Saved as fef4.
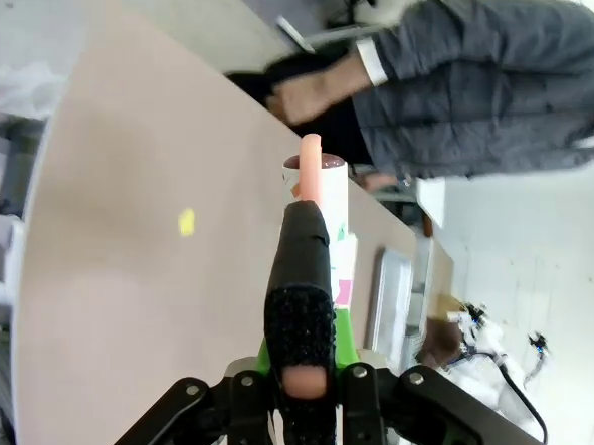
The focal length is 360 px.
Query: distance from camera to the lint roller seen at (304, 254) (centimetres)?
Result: 12 cm
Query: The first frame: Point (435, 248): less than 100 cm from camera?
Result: nope
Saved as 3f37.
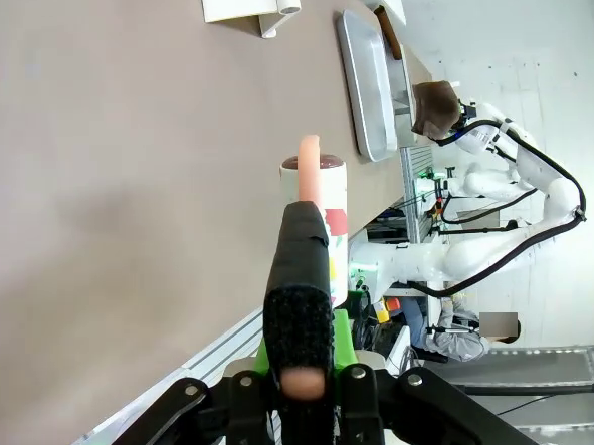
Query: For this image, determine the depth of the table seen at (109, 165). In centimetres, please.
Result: 27 cm
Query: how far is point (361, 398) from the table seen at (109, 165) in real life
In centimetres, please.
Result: 27 cm
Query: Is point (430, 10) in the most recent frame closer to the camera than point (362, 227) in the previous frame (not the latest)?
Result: nope
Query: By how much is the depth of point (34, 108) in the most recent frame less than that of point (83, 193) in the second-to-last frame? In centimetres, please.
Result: 6 cm
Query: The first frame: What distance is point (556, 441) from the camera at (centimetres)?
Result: 259 cm
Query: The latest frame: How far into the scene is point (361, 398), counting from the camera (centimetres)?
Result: 9 cm
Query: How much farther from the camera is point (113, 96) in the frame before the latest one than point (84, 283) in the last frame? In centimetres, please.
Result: 4 cm
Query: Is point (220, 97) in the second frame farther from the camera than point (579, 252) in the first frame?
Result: nope
